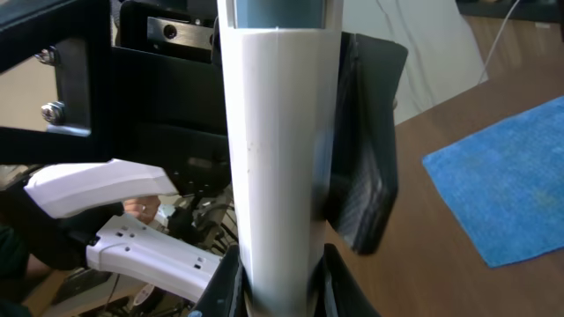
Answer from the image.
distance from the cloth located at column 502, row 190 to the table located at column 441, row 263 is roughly 6.3 inches
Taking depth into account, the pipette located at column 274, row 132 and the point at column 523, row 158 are 23.3 inches apart.
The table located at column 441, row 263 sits 16.8 inches from the camera.
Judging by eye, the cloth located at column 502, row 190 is 18.0 inches from the camera.
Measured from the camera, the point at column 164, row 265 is 14.0 inches away.
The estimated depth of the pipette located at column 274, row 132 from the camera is 2.4 inches.
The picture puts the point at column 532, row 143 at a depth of 19.5 inches.
